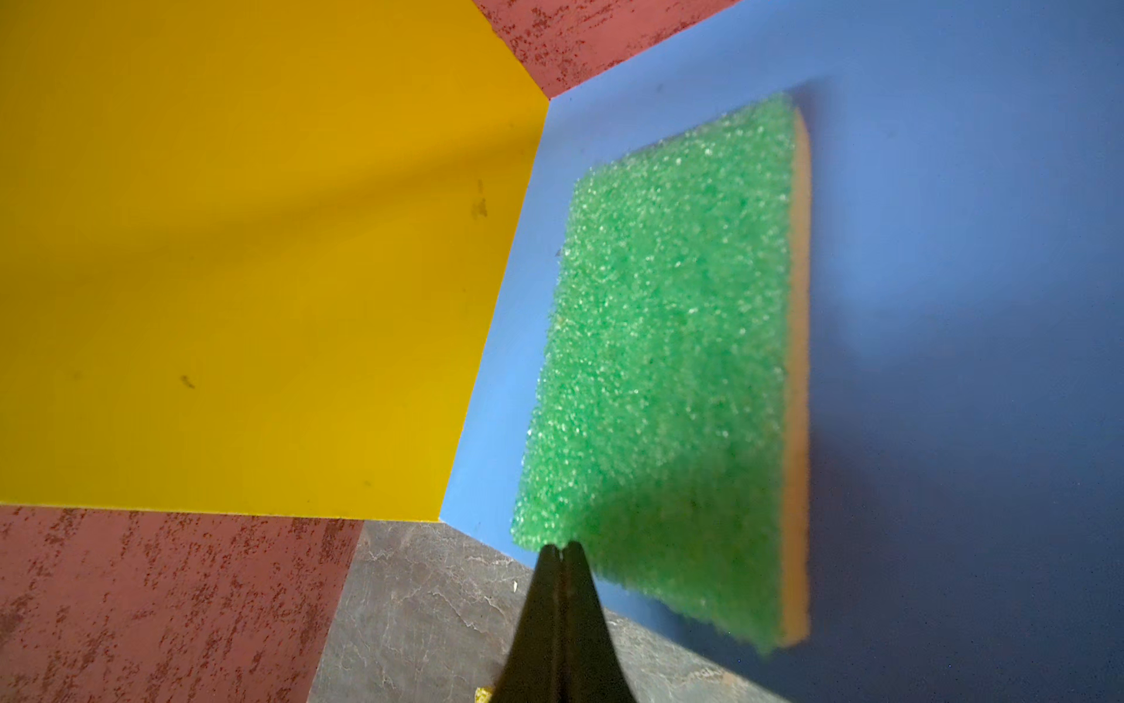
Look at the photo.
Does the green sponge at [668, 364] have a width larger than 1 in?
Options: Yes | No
Yes
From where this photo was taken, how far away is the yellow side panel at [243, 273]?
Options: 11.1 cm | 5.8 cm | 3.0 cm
11.1 cm
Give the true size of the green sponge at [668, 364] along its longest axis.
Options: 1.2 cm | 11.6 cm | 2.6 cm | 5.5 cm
11.6 cm
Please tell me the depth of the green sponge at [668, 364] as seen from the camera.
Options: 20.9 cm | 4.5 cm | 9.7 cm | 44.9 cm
9.7 cm
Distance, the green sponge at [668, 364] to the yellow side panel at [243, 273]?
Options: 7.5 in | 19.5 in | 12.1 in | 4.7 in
4.7 in
